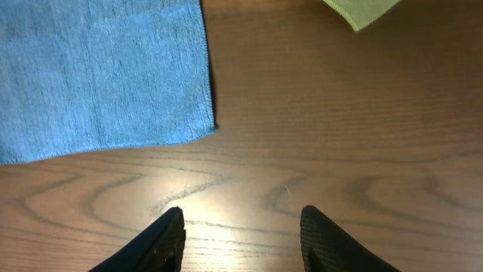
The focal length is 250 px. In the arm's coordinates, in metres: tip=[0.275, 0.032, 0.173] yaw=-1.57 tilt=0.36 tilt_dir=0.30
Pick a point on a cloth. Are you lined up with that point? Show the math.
Cloth: at (104, 75)
Where the gripper would land: (258, 152)
Offset right in the picture ≈ -0.184 m
Offset up in the picture ≈ 0.089 m
Picture right, in the arm's axes = (cos(yaw), sin(yaw)) = (cos(-1.57), sin(-1.57)) = (0.001, -1.000)
Picture up, in the arm's axes = (-sin(yaw), cos(yaw)) = (1.000, 0.001)
Move = offset right × picture right + offset up × picture up = -0.184 × (0.001, -1.000) + 0.089 × (1.000, 0.001) = (0.089, 0.184) m
New position = tip + move = (0.275, 0.032) + (0.089, 0.184) = (0.364, 0.216) m
Length of the move = √(0.089² + 0.184²) = 0.204 m
Lined up (within 0.02 m)? 0.204 ≥ 0.02, so no
